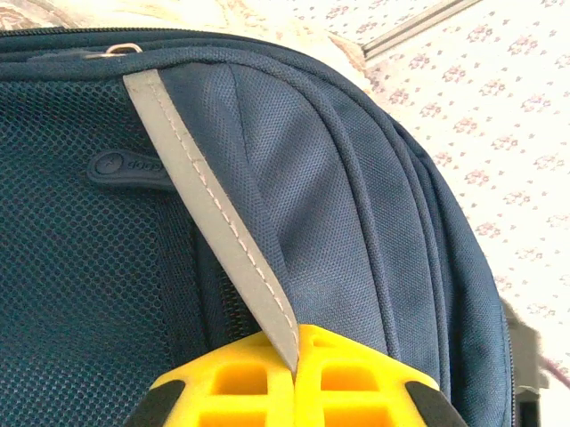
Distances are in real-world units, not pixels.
- distance between the point at (314, 334) and the point at (118, 322): 58 millimetres
- distance between the point at (91, 232) and the point at (278, 303): 64 millimetres
- distance between the point at (122, 274) and the point at (524, 283): 840 millimetres
- depth at the point at (122, 274): 102 millimetres
